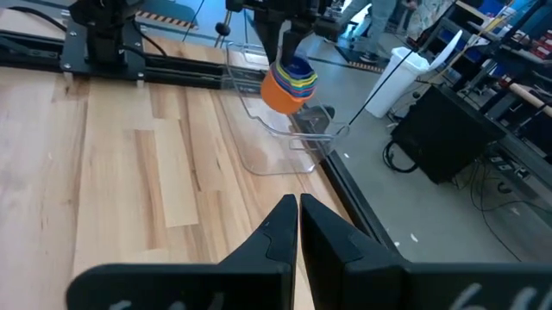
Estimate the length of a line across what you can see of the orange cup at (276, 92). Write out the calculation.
Actual span ≈ 7.6 cm
Endpoints: (261, 84), (301, 105)
Span in the image = √((301 − 261)² + (105 − 84)²) = 45 px
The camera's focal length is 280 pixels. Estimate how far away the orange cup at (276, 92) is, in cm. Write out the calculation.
Distance = focal length × actual span / span in the image = 280 × 7.6 / 45 = 47.3 cm
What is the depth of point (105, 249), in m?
0.309
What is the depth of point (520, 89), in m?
2.007
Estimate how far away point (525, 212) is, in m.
2.563
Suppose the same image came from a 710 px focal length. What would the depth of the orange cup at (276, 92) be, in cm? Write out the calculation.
Distance = focal length × actual span / span in the image = 710 × 7.6 / 45 = 119.9 cm
